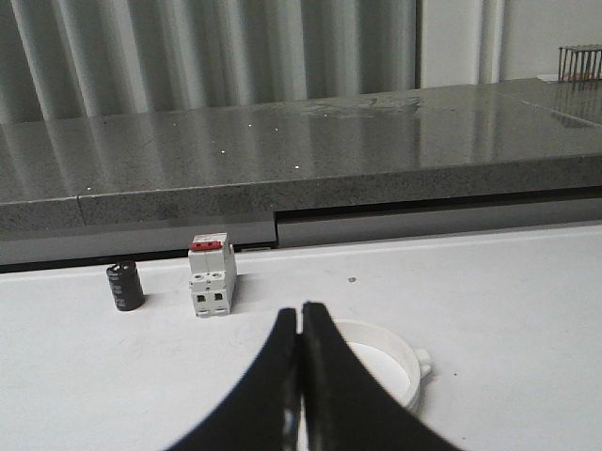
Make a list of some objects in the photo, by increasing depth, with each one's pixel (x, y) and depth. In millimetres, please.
- white box with red top: [211, 256], 468 mm
- black can: [124, 281], 488 mm
- black wire basket: [577, 63], 1033 mm

